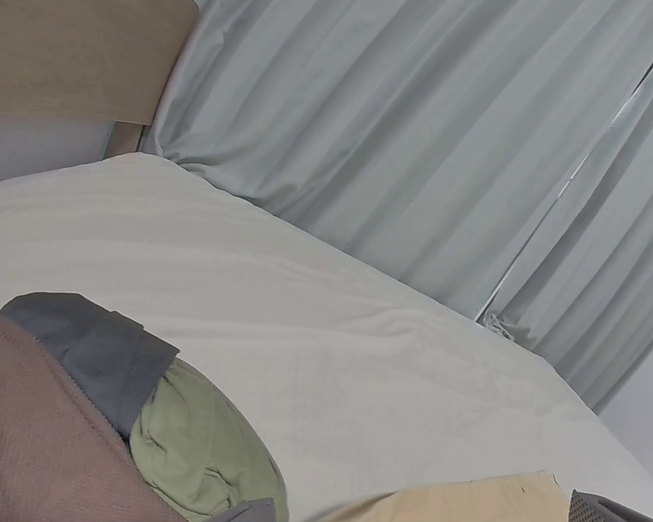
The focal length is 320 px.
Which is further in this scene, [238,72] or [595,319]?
[595,319]

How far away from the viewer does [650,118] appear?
93.8 cm

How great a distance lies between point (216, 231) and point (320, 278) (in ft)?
0.801

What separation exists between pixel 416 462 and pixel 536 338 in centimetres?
140.4

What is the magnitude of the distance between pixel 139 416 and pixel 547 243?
1.454m

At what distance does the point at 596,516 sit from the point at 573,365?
1.868 m

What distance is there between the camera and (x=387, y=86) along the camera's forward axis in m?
1.017

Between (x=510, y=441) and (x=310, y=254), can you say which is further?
(x=310, y=254)

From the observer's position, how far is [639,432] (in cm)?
110.4

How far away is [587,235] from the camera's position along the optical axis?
110.7 cm

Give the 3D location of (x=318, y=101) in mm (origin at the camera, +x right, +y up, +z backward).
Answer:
(-43, 514, -1022)

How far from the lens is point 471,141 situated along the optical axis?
1.049m

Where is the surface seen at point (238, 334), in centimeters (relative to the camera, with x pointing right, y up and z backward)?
(-10.9, -8.5, -38.4)

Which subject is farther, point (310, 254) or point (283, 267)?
point (310, 254)

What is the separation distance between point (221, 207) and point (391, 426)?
72.6 centimetres

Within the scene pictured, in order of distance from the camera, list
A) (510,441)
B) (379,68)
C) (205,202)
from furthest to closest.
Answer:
(379,68) > (205,202) > (510,441)

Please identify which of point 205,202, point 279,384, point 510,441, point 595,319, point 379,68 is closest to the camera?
point 279,384

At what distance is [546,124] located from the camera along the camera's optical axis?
1.014 m

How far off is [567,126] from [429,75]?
58.5 centimetres

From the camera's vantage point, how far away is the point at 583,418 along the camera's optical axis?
0.745 m

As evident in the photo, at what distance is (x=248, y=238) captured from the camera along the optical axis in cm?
74.4

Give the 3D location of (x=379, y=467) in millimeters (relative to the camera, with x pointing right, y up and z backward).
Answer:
(45, -207, -272)

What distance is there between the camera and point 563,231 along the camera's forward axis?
1.133 m
